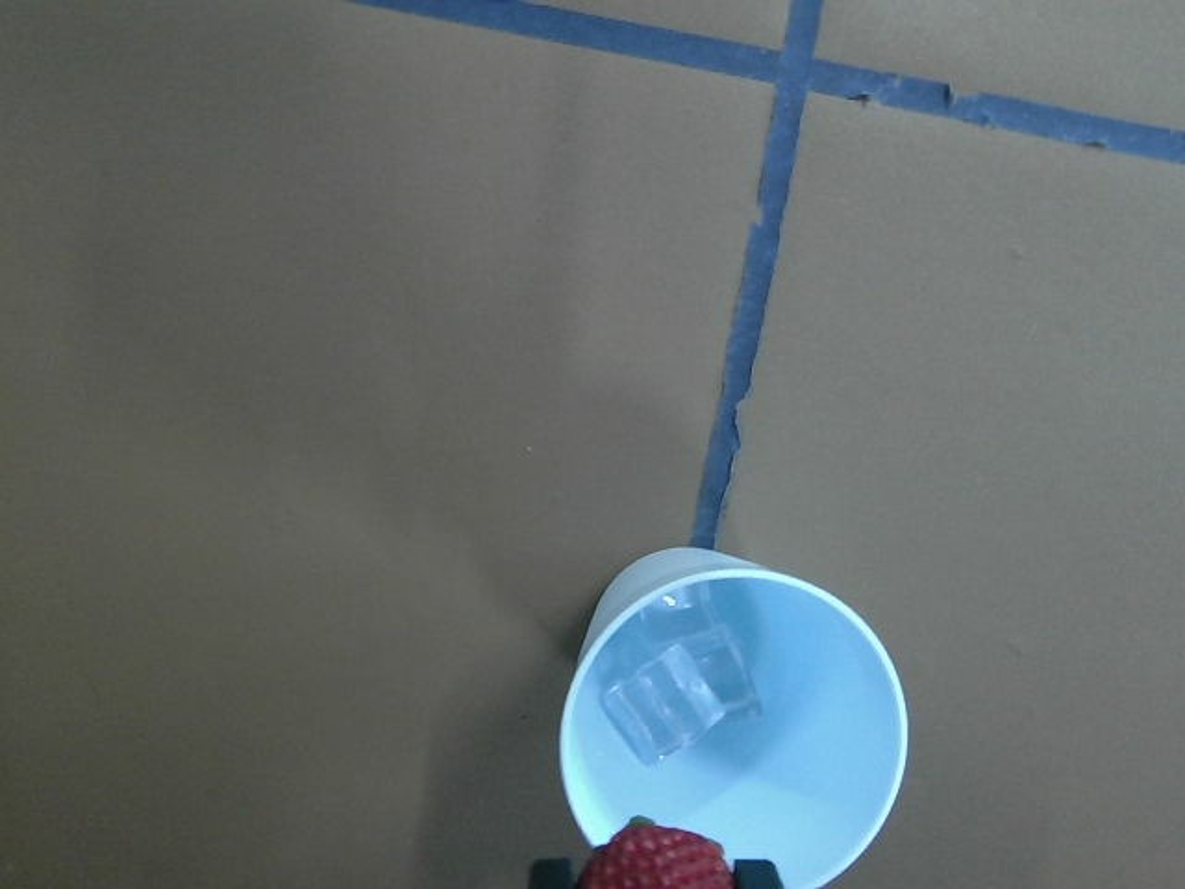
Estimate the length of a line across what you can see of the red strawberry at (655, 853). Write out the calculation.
True size ~ 2.2 cm
Edges: (593, 853), (721, 853)
Size in pixels = 721 - 593 = 128 px
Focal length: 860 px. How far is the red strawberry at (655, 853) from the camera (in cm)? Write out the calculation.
Distance = focal length * true size / size in pixels = 860 * 2.2 / 128 = 14.8 cm
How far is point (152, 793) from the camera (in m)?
0.268
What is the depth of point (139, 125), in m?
0.255
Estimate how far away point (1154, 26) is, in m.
0.265
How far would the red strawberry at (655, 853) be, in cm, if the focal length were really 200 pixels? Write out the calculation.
Distance = focal length * true size / size in pixels = 200 * 2.2 / 128 = 3.4 cm
